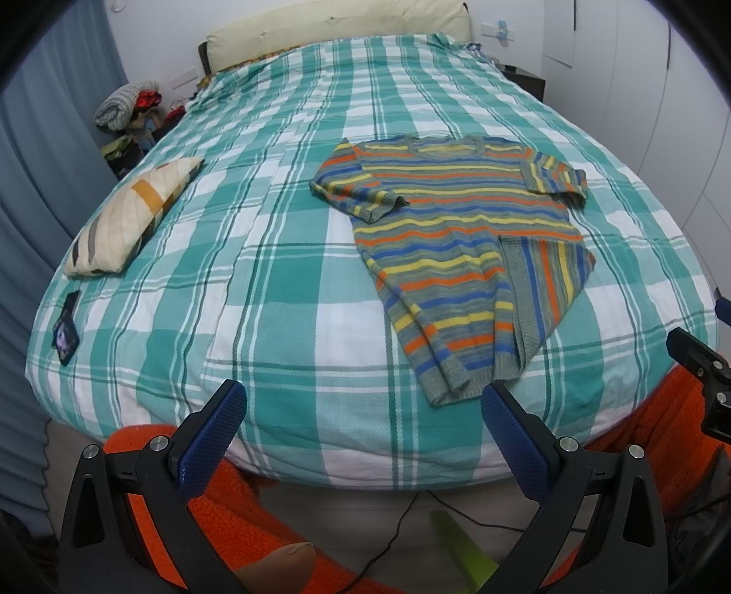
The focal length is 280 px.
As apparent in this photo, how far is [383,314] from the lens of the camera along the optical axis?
30.0cm

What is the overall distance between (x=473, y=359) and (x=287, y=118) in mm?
835

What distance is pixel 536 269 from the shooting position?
29.4cm

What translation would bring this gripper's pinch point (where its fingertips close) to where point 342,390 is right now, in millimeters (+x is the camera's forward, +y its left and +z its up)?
(137, 19, -53)

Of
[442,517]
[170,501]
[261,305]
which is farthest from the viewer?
[442,517]

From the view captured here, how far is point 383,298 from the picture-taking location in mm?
306

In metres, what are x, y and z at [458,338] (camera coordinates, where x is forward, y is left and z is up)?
(0.268, -0.096, -0.037)

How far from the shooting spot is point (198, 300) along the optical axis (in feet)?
1.105

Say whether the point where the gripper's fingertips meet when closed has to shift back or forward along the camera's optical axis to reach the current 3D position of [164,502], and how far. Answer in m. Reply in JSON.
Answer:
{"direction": "back", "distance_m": 0.089}

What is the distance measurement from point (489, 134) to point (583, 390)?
55.6 centimetres

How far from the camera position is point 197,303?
1.097 feet

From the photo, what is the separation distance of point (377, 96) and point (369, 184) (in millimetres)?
599

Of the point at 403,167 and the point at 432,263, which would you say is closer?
the point at 432,263

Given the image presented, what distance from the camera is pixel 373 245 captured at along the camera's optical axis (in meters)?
0.354

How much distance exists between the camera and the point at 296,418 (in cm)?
26.3

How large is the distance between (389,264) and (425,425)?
18.5 cm

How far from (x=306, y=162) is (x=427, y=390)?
0.468m

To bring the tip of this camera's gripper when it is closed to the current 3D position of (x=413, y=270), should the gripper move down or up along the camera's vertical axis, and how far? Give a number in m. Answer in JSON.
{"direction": "up", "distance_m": 0.070}

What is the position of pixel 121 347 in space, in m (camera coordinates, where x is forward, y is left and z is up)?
(0.305, 0.362, -0.070)

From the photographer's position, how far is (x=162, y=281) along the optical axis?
0.373m

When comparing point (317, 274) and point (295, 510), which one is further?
point (295, 510)

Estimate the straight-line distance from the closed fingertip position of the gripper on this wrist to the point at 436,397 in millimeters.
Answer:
139

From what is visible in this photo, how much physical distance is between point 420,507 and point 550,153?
2.780ft

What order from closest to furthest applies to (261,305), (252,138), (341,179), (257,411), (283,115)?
1. (257,411)
2. (261,305)
3. (341,179)
4. (252,138)
5. (283,115)

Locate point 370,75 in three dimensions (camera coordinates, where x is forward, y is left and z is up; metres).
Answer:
(0.956, -0.036, 1.008)

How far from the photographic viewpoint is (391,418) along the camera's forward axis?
10.16 inches

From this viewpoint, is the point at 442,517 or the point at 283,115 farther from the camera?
the point at 283,115
